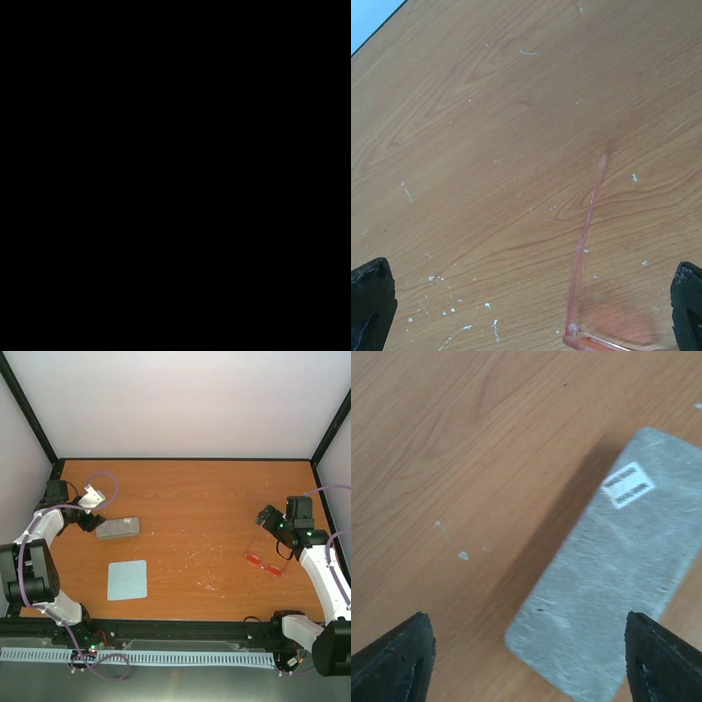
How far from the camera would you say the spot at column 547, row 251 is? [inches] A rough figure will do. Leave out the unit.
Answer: 10
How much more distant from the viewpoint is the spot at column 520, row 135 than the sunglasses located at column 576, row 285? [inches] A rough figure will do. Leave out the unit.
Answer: 2
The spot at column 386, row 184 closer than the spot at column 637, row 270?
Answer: No.
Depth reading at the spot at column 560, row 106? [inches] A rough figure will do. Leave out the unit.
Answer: 11
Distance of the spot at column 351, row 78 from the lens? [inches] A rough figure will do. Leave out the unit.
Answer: 18
